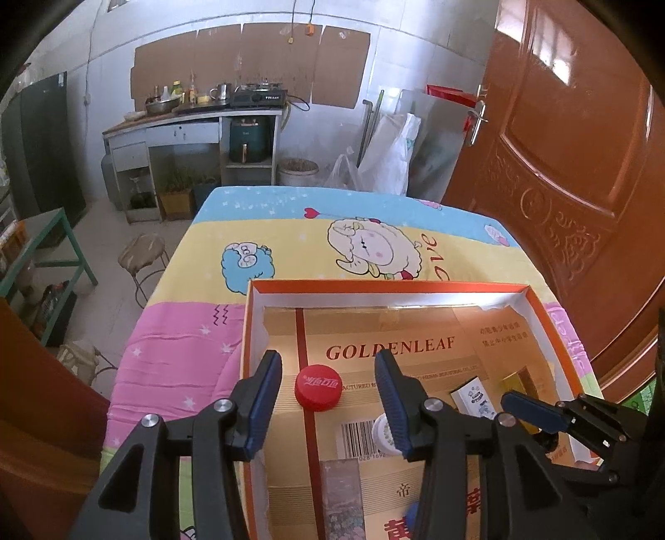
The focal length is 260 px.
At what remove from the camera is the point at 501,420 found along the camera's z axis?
0.063m

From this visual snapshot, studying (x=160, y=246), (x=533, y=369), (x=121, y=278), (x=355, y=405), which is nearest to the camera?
(x=355, y=405)

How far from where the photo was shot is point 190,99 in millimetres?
1225

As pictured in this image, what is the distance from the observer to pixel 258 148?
132.5 centimetres

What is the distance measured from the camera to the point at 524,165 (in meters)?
0.514

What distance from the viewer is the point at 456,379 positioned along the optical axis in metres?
0.173

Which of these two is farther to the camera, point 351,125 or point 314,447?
point 351,125

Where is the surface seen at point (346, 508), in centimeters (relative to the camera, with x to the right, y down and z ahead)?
(0.8, 11.2, 9.5)

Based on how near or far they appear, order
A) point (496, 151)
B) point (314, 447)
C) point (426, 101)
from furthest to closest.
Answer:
1. point (426, 101)
2. point (496, 151)
3. point (314, 447)

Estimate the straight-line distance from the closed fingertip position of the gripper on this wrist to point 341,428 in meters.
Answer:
0.052

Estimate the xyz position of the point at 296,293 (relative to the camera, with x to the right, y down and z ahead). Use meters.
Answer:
(-0.026, 0.003, 0.193)

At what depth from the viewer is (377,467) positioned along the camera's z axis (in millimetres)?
127

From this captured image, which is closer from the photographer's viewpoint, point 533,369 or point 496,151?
point 533,369

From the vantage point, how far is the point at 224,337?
179 millimetres

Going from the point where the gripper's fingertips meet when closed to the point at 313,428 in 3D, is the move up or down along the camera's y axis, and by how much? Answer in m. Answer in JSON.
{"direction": "down", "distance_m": 0.050}

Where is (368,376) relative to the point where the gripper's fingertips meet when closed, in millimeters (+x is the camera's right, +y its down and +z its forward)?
(27, 26, 40)

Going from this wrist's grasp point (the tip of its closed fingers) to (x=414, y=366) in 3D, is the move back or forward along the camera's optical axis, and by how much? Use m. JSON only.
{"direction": "forward", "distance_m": 0.048}

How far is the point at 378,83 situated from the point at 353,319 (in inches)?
77.18

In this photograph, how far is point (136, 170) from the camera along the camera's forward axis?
1.211 metres

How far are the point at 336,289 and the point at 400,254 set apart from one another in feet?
0.394

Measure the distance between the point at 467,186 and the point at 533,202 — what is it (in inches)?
12.56

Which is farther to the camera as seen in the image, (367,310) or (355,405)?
(367,310)

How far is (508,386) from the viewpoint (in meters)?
0.166

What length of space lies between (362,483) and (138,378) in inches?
6.60

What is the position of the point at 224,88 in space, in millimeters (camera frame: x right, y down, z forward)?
(-721, -1379, 1220)

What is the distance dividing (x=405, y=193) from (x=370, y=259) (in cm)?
123.1

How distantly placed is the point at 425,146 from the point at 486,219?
46.27 inches
